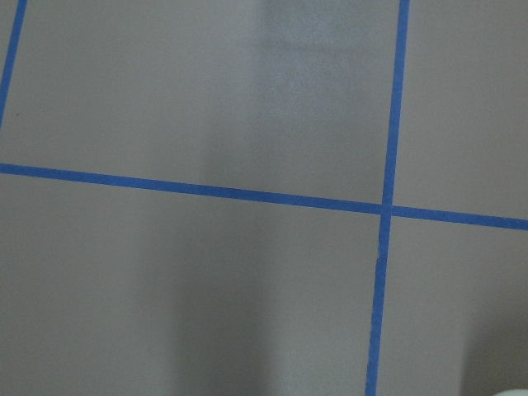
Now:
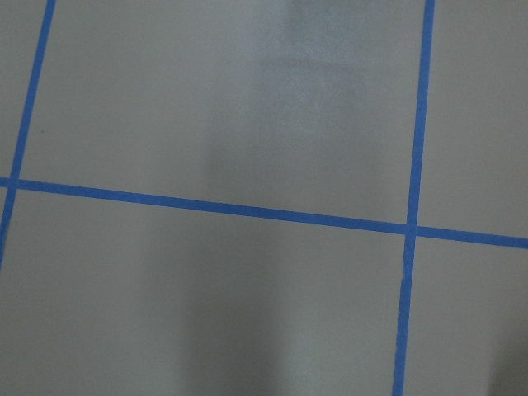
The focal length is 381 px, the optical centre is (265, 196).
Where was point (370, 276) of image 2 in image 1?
[346, 256]
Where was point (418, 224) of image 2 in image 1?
[393, 204]
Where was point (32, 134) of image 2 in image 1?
[9, 117]
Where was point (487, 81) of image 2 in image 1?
[463, 61]
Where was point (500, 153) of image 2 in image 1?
[475, 132]
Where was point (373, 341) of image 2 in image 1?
[348, 320]
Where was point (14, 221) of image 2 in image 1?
out of view
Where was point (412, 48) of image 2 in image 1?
[389, 28]
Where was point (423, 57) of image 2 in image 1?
[399, 37]
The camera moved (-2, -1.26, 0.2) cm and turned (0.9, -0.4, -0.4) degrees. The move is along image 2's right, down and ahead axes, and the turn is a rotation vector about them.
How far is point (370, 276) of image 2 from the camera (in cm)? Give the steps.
Match in image 1: (346, 256)
Lens distortion: small
With the camera's turn undone = (346, 256) rotated by (-0.9, 0.4, 0.4) degrees = (349, 263)
Parallax in x = 349 - 370 = -21 px
Pixels from centre = 349 - 265 = 84 px
Depth = (focal length * move right - pixels from centre * move ahead) / parallax = (381 * (-2) - 84 * 0.2) / (-21) = (-762 - 16.8) / (-21) = -778.8 / (-21) = 37.1 cm
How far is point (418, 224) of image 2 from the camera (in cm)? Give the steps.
Match in image 1: (393, 204)
Lens distortion: small
With the camera's turn undone = (393, 204) rotated by (-0.9, 0.4, 0.4) degrees = (396, 211)
Parallax in x = 396 - 418 = -22 px
Pixels from centre = 396 - 265 = 131 px
Depth = (focal length * move right - pixels from centre * move ahead) / parallax = (381 * (-2) - 131 * 0.2) / (-22) = (-762 - 26.2) / (-22) = -788.2 / (-22) = 35.8 cm
